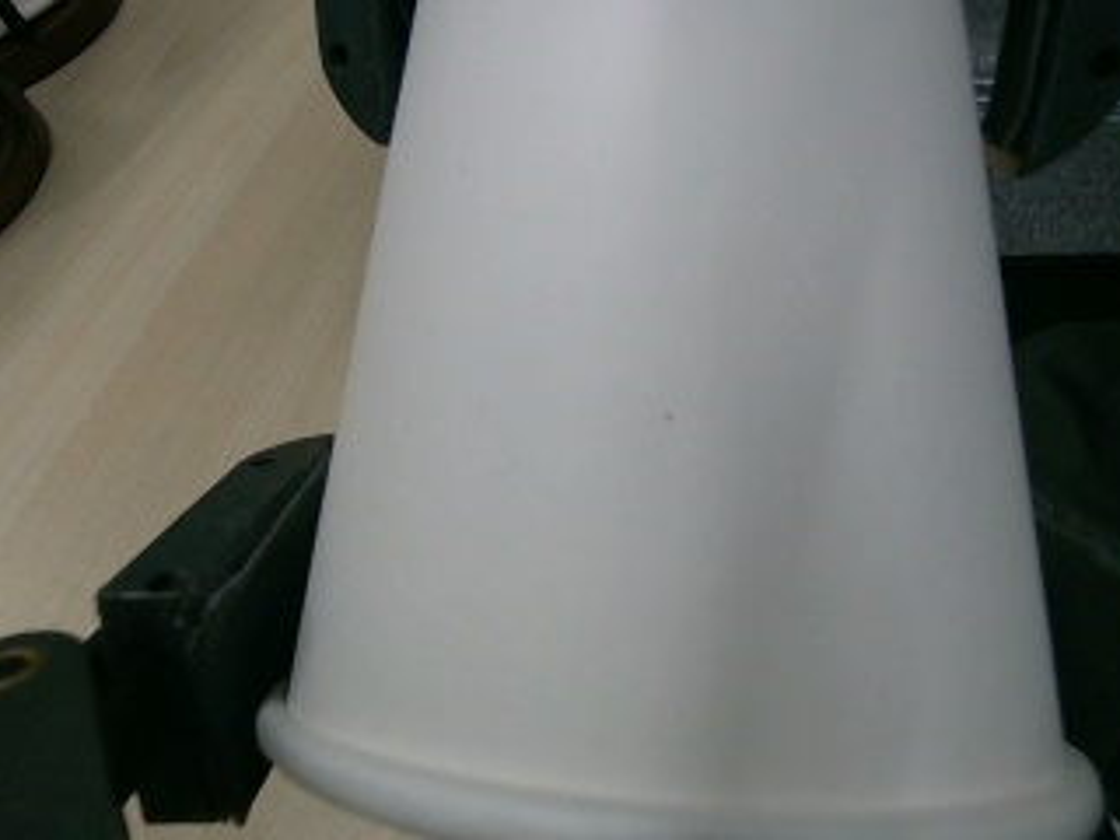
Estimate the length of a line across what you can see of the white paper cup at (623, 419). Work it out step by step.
Real size ~ 5.8 cm
Opposite edges: (344, 419), (1016, 419)
Size in pixels = 1016 - 344 = 672 px
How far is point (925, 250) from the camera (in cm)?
6.1
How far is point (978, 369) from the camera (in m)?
0.061
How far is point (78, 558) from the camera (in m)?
0.167
